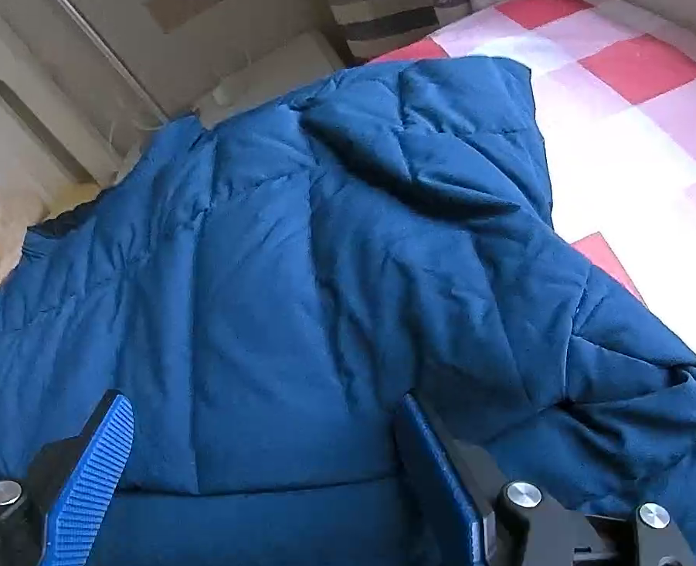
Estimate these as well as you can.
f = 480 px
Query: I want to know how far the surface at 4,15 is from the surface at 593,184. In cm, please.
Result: 112.0
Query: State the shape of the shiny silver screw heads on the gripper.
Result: Round
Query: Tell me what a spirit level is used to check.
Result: Whether a surface is level or plumb
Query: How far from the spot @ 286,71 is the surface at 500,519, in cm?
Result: 85.2
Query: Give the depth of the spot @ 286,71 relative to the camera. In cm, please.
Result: 80.1
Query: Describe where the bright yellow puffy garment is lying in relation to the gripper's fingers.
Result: The puffy garment is blue, not yellow; it lies beneath and beyond the fingers.
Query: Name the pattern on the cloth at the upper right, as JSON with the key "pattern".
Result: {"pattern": "checkered"}
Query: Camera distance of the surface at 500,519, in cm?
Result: 7.5
